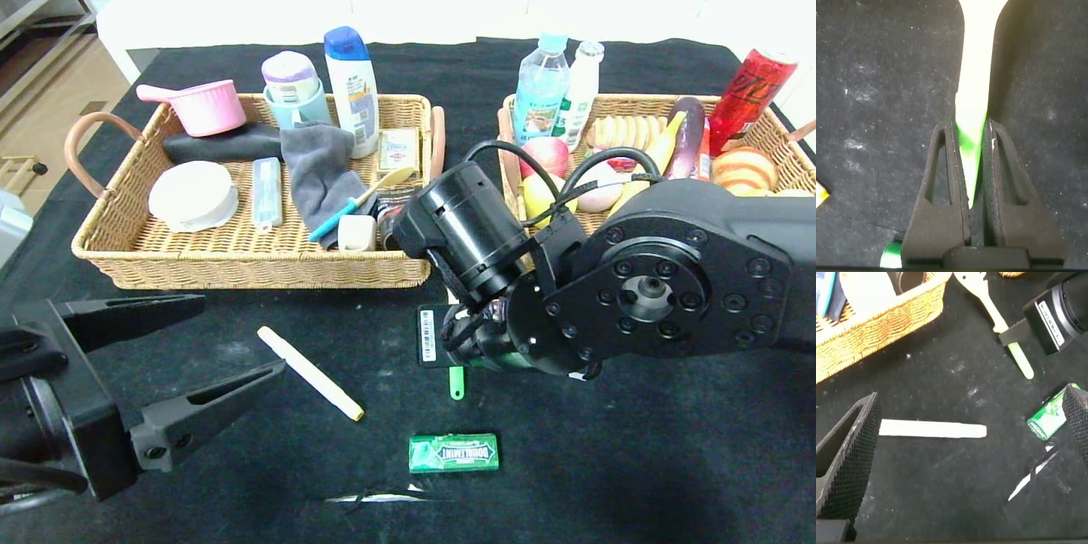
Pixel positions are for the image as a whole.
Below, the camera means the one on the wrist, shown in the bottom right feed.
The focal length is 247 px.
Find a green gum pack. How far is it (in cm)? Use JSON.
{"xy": [1047, 418], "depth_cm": 28.8}
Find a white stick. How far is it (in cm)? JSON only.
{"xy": [932, 429], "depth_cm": 26.8}
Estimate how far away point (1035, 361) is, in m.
0.331
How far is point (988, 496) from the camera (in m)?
0.265
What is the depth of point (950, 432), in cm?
27.0
